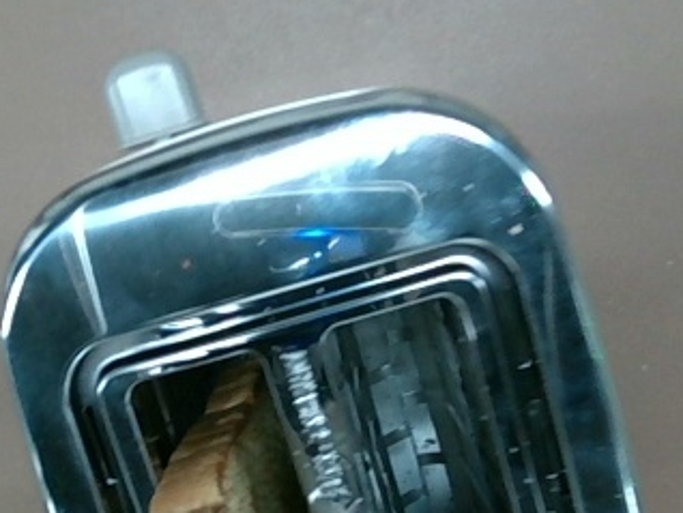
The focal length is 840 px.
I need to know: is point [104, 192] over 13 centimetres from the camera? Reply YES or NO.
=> YES
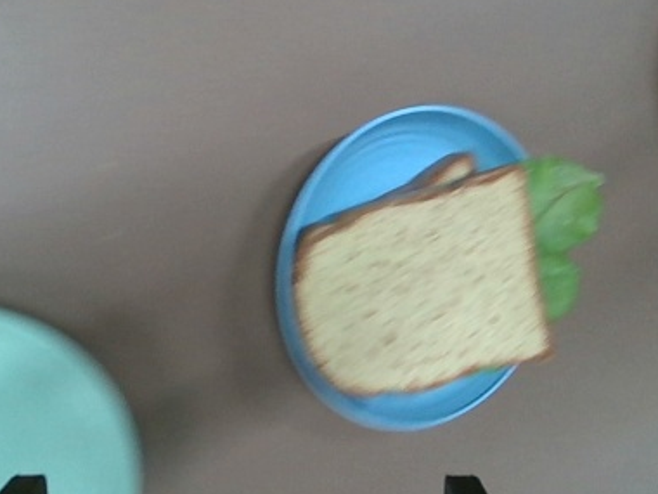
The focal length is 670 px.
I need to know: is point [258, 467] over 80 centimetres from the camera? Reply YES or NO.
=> NO
